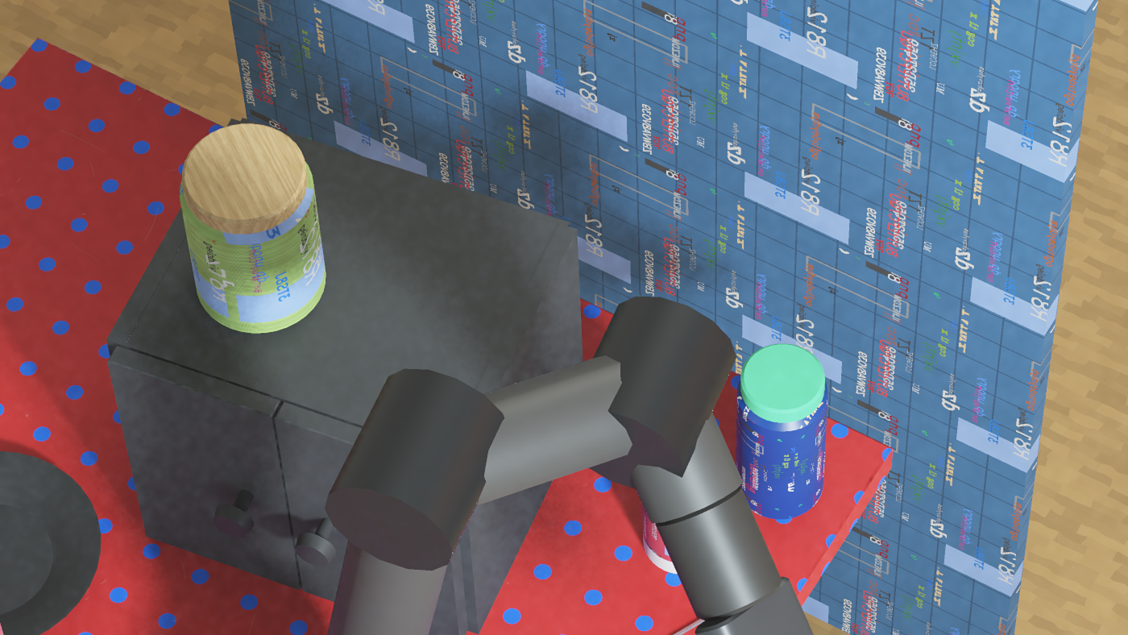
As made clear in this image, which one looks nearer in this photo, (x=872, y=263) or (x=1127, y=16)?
(x=872, y=263)

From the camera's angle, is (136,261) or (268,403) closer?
(268,403)

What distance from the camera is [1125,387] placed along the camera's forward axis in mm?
3743

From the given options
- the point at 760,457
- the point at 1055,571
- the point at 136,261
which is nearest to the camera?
the point at 760,457

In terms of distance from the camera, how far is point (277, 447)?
8.576 ft

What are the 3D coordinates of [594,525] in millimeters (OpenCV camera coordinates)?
(21, 145, 2792)

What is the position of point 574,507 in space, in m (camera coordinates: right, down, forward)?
(0.007, 0.133, 2.801)

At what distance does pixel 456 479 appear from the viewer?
2232 mm

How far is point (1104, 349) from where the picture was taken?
376.7cm

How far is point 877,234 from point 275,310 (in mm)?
654

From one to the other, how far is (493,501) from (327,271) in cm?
19.0

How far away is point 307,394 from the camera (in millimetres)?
2589

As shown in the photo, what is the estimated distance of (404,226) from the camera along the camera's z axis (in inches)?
104.80

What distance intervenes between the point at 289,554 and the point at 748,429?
0.325 m

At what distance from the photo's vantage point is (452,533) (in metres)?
2.230

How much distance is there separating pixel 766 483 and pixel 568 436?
486 mm

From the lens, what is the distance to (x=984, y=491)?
328.8 cm

